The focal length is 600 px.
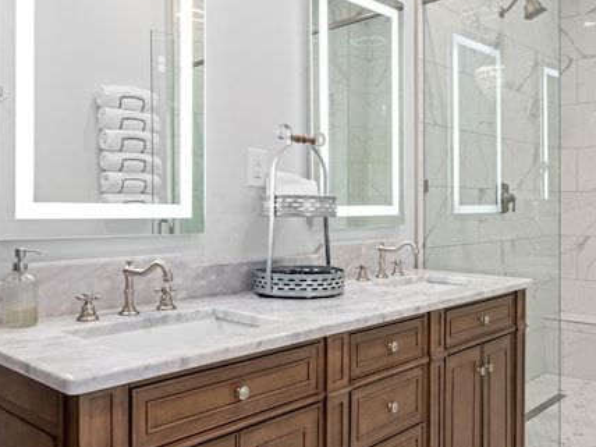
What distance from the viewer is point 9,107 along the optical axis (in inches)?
57.7

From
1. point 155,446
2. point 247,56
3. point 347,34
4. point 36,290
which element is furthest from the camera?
point 347,34

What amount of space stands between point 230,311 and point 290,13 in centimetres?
112

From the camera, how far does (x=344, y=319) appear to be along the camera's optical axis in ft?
5.00

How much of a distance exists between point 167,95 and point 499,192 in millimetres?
1631

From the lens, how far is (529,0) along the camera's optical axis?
8.82ft

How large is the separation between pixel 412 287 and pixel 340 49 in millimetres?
972

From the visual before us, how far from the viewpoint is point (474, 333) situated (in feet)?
6.59

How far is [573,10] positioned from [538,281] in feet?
5.34

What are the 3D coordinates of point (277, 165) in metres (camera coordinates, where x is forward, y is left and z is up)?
(2.08, 0.07, 0.20)

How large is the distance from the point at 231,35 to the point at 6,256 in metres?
0.96

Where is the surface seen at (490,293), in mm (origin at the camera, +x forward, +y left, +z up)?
(2052, -677, -244)

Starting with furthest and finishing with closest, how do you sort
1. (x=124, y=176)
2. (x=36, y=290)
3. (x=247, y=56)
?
1. (x=247, y=56)
2. (x=124, y=176)
3. (x=36, y=290)

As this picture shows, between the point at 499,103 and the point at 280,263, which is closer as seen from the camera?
the point at 280,263

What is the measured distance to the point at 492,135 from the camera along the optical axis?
271 cm

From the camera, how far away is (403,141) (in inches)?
103

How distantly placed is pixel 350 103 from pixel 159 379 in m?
1.52

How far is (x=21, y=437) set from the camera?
121 cm

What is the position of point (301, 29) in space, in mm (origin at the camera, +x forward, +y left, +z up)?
(2184, -14, 715)

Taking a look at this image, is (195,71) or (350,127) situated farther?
(350,127)

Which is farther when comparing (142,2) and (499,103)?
(499,103)

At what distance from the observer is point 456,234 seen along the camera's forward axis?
2.73 meters

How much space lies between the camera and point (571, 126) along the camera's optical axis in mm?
3443
